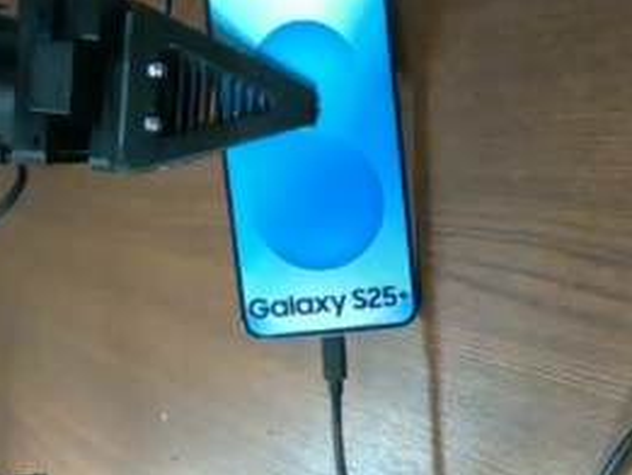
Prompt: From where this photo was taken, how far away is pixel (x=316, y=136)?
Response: 33.1 cm.

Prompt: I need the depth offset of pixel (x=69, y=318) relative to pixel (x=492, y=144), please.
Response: 41.0 cm.

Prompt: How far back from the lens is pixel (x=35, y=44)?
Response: 29.1 cm.

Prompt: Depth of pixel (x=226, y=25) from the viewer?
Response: 33.1 cm.

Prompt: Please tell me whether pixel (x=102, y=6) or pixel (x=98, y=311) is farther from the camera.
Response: Pixel (x=98, y=311).

